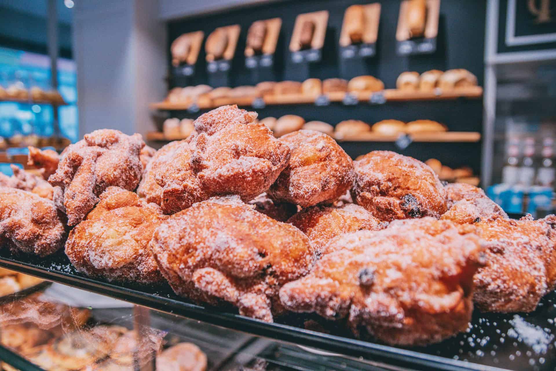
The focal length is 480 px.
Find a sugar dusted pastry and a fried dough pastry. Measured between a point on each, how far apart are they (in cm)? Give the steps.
Sugar dusted pastry: at (230, 256), depth ≈ 31.1 cm
Fried dough pastry: at (395, 282), depth ≈ 29.5 cm
Difference across the image ≈ 10.2 cm
Depth difference = 31.1 - 29.5 = 1.6 cm
Distance = √(difference across the image² + depth difference²) = √(10.2² + 1.6²) = 10.3 cm
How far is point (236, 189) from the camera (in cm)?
34.1
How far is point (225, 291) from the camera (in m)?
0.310
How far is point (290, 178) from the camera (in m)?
0.360
